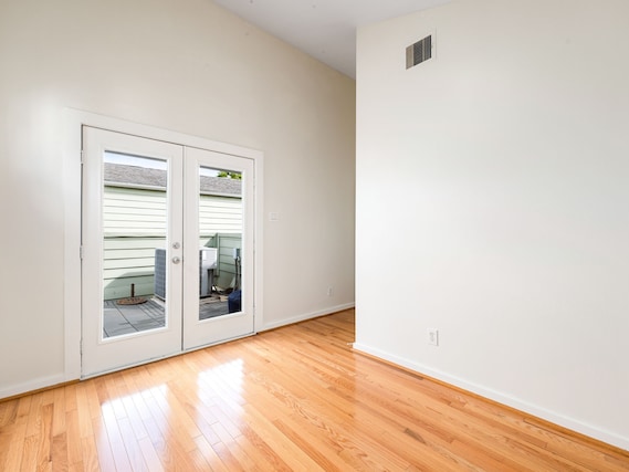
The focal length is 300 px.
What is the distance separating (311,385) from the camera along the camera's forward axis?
8.07ft

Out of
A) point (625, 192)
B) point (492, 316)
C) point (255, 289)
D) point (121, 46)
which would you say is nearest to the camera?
point (625, 192)

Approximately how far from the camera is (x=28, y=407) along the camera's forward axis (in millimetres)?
2196

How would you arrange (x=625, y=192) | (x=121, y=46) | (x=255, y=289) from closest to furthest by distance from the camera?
(x=625, y=192), (x=121, y=46), (x=255, y=289)

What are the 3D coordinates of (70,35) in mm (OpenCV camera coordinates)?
(-1925, -1582, 2492)

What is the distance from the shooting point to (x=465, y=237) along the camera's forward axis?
238 cm

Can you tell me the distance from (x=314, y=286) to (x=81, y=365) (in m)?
2.61

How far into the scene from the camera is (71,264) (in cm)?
249

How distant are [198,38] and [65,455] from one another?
3527 mm

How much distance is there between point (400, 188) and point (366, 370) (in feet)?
5.58

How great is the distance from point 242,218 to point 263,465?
2.45 m

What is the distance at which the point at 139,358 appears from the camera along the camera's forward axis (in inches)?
112

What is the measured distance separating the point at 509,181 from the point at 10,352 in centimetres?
382

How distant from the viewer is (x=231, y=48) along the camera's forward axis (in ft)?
11.1

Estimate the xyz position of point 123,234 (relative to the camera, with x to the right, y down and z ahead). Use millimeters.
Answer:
(-1676, -10, 2754)

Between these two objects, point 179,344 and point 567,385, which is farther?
point 179,344

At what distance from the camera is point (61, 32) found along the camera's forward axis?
2.46 m

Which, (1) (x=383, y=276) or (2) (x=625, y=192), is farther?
(1) (x=383, y=276)

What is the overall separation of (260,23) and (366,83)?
149 cm

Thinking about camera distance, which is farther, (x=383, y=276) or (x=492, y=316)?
(x=383, y=276)

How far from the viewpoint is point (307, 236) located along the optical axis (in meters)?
4.21

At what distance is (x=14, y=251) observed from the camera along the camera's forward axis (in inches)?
90.2

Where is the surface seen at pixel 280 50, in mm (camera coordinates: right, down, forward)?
(-422, -2329, 3838)
